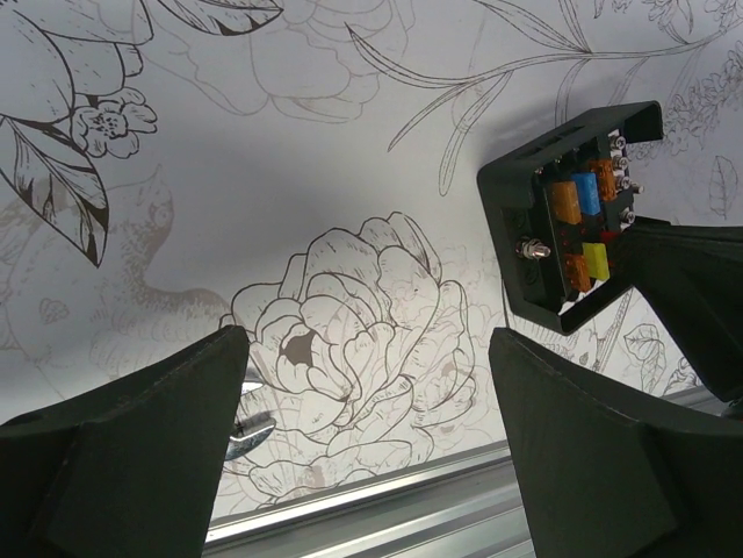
Operator: From the wrist camera, does the fuse at pixel (563,192) show up left or right of the gripper? Tell me briefly.
Robot: Going by the photo, right.
Operator: What's the remaining forward stroke to the fuse at pixel (563,192)? Tell me briefly.
Robot: About 7.4 centimetres, forward only.
